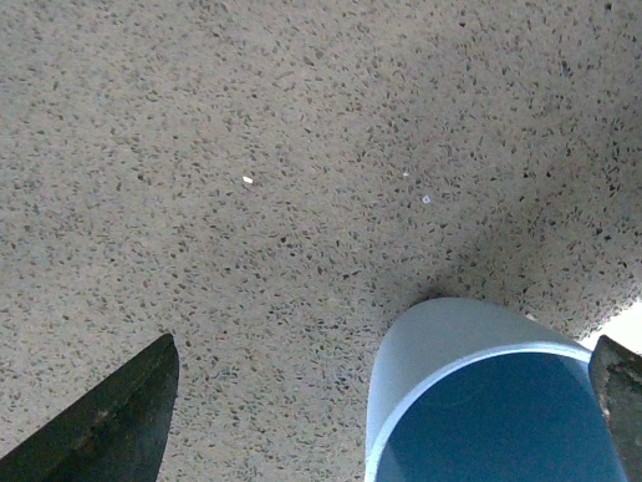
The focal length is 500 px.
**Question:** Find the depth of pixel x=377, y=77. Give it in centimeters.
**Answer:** ~20.9 centimeters

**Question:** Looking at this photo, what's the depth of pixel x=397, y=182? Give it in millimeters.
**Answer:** ~212 millimeters

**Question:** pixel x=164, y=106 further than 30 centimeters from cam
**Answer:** no

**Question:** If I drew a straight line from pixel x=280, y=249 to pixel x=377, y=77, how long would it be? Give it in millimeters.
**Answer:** ~84 millimeters

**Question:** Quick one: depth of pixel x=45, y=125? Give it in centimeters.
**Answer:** ~22.1 centimeters

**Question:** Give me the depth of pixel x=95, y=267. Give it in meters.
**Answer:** ~0.224 meters

